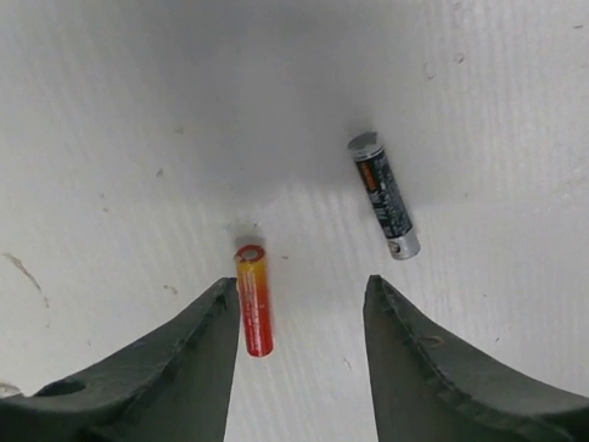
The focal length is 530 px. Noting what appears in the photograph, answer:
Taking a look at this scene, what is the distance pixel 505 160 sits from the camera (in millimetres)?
160

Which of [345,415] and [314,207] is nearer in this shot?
[314,207]

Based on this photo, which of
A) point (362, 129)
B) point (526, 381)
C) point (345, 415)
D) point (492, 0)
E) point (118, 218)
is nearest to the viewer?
point (526, 381)

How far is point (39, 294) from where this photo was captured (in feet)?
0.67

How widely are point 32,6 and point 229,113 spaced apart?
6.2 centimetres

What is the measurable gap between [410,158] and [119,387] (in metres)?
0.12

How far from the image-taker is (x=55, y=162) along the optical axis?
17.4cm

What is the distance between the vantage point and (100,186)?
17.7cm

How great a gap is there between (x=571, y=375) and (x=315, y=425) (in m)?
0.11

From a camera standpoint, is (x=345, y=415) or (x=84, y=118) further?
(x=345, y=415)

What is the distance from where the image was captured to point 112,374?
3.20 inches

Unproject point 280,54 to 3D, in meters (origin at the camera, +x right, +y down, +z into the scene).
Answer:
(-0.004, -0.048, 0.151)

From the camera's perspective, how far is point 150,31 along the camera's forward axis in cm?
15.1

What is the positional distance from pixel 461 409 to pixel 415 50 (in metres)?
0.11

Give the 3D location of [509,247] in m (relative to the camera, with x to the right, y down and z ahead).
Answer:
(0.073, 0.009, 0.176)

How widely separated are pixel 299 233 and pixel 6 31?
0.352ft

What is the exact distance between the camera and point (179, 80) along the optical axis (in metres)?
0.16

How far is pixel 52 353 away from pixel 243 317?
8.8cm

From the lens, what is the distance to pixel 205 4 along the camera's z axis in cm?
14.6

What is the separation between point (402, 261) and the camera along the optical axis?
0.598 ft

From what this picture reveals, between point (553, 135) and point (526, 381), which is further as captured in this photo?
point (553, 135)

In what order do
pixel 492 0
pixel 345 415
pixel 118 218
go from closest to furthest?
pixel 492 0 < pixel 118 218 < pixel 345 415

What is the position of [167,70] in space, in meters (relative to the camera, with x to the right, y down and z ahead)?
(-0.037, -0.044, 0.156)
